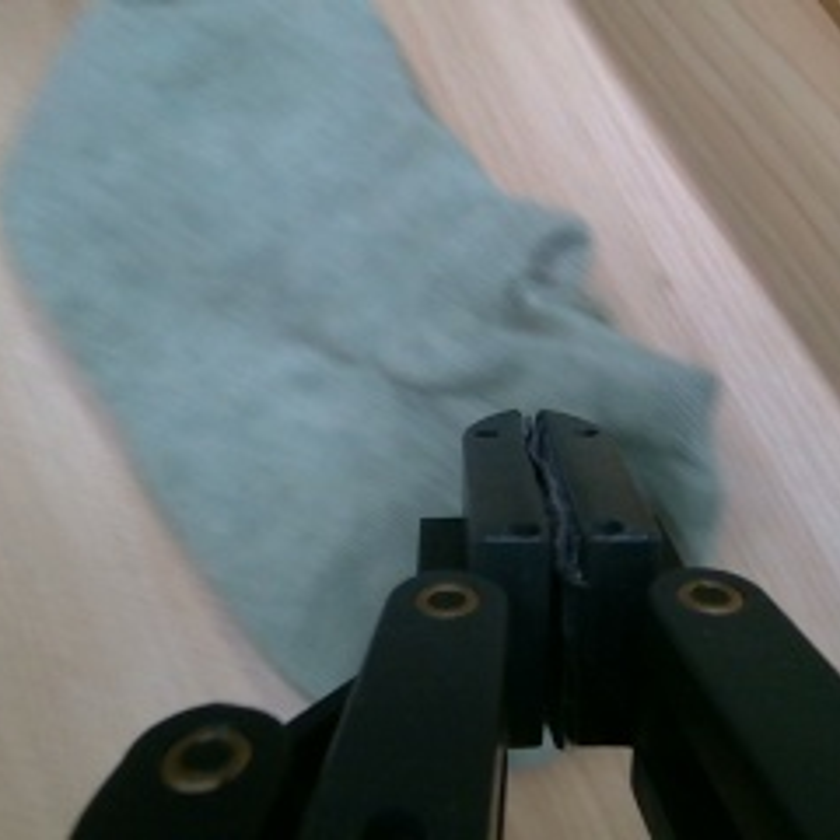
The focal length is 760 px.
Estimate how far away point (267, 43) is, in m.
0.147
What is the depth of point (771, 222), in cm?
14.2
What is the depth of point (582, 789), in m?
0.123
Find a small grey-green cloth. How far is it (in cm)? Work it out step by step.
Position in the image: (309, 295)
Opposite edges: (144, 481), (506, 199)
Apparent span = √((506 - 144)² + (481 - 199)²) = 459 px
Real span ≈ 8.3 cm
Depth = focal length × real span / apparent span = 760 × 8.3 / 459 = 13.7 cm
